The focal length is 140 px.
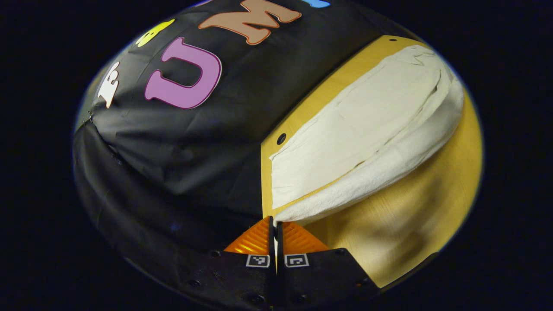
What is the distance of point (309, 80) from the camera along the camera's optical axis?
489 millimetres

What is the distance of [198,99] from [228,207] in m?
0.691

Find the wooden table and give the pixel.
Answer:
(414, 215)

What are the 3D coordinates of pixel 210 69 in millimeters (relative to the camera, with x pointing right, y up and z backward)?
(-241, 372, -363)

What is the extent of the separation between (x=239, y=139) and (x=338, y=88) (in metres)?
0.476

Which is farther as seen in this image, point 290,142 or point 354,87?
point 290,142

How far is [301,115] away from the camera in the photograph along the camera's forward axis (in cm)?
48.7

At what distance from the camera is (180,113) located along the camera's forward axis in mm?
439

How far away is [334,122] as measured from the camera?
313 mm

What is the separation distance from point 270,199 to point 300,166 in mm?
139

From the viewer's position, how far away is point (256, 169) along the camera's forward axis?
730 millimetres

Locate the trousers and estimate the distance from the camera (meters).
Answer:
(367, 125), 0.224 meters

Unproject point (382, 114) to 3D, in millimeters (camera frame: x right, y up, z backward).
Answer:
(209, 99, -199)

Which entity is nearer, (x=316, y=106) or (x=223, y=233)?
(x=316, y=106)

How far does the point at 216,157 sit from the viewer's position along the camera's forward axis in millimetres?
617

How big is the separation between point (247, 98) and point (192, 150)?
0.363m

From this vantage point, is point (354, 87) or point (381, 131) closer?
point (381, 131)

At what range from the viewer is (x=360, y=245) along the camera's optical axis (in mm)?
134

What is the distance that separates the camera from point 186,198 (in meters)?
0.662
